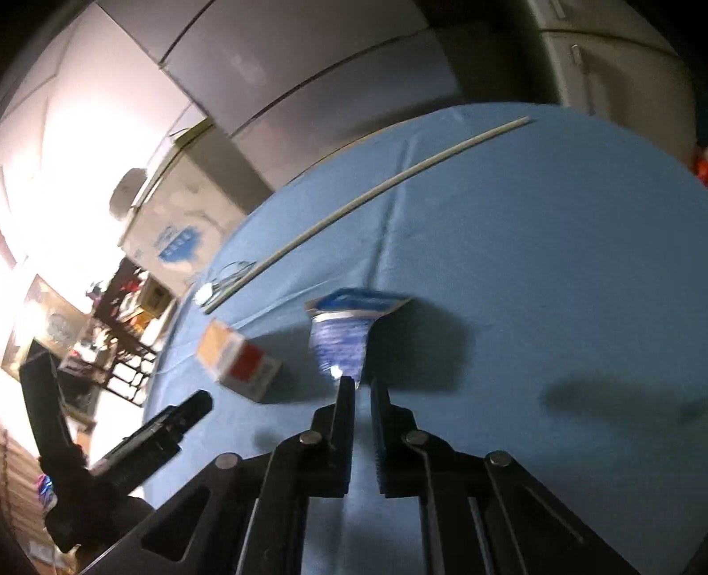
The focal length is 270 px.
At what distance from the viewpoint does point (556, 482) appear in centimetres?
7.7

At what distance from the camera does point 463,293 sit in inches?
6.91

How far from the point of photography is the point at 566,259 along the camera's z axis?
14.5 centimetres

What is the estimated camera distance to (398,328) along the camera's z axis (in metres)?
0.19

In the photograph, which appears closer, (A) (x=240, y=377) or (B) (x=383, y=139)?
(A) (x=240, y=377)

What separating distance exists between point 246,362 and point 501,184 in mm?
275

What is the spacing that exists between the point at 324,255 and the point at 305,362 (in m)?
0.12

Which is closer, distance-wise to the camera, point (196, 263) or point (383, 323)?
point (383, 323)

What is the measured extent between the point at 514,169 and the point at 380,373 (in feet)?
0.77

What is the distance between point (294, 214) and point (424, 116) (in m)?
0.30

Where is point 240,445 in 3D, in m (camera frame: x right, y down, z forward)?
(-0.100, 0.134, 0.193)

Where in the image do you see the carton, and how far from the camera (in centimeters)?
(236,361), 19.2 centimeters

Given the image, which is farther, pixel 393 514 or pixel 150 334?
pixel 150 334

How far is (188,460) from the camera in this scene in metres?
0.21

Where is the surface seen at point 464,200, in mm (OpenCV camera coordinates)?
(102, -83, 232)

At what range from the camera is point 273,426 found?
0.19 m

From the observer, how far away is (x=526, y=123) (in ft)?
0.87

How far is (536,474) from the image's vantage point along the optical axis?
0.284ft

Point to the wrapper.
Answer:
(343, 341)
